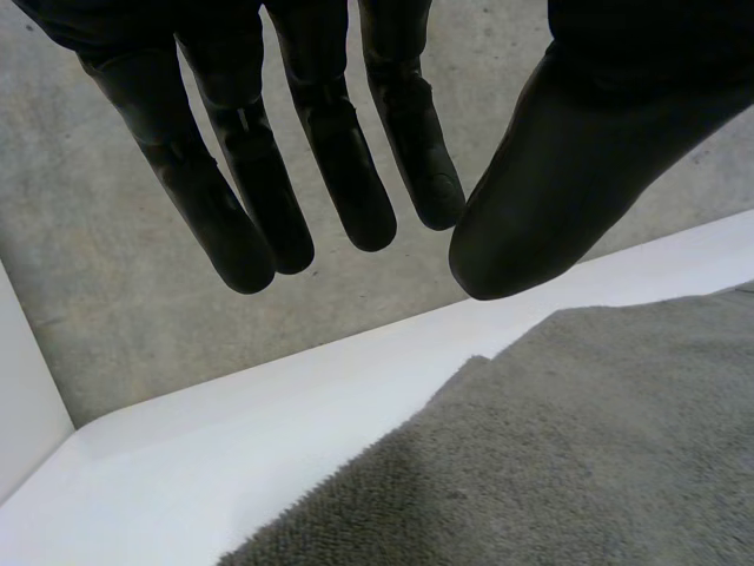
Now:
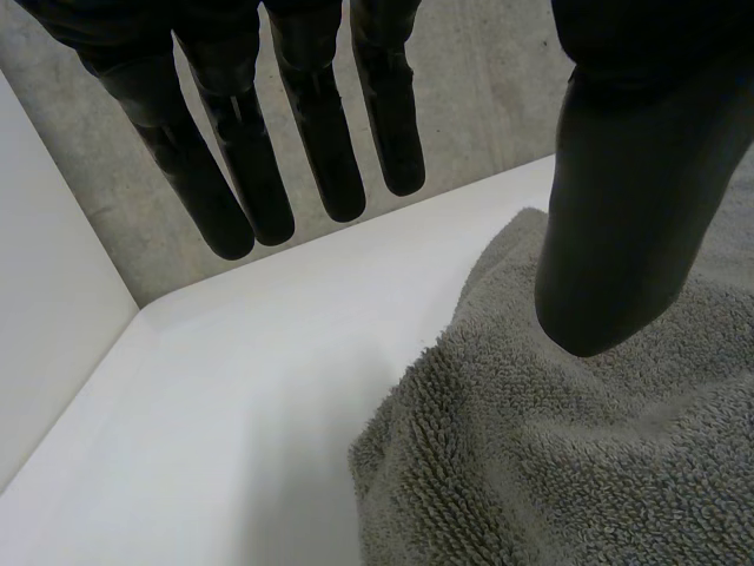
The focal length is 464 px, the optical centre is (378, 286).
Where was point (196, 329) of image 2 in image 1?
[121, 466]
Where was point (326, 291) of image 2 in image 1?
[268, 430]
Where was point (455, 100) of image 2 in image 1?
[423, 227]
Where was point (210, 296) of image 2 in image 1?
[150, 422]
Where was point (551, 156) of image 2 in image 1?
hidden
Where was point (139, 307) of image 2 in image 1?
[75, 427]
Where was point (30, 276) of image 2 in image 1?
out of view
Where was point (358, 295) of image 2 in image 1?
[299, 439]
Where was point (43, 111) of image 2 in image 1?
[4, 222]
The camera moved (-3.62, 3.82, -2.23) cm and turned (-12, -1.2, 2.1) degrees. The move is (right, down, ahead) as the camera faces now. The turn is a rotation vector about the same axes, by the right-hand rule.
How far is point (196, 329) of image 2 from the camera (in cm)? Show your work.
In image 1: (121, 466)
Lens distortion: small
Without the rotation = (121, 466) rotated by (12, 1.2, -2.1) degrees = (152, 368)
Shift in x = 152 − 196 = -44 px
Pixels from centre = 152 − 378 = -226 px
Depth = (focal length × move right − pixels from centre × move ahead) ÷ shift = (464 × (-3.62) − (-226) × (-2.23)) ÷ (-44) = (-1679.68 − 503.98) ÷ (-44) = -2183.66 ÷ (-44) = 49.6 cm
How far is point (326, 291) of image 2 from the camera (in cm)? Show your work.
In image 1: (268, 430)
Lens distortion: small
Without the rotation = (268, 430) rotated by (12, 1.2, -2.1) degrees = (286, 332)
Shift in y = 332 − 291 = 41 px
Pixels from centre = 332 − 286 = 46 px
Depth = (focal length × move down − pixels from centre × move ahead) ÷ shift = (464 × 3.82 − 46 × (-2.23)) ÷ 41 = (1772.48 − (-102.58)) ÷ 41 = 1875.06 ÷ 41 = 45.7 cm
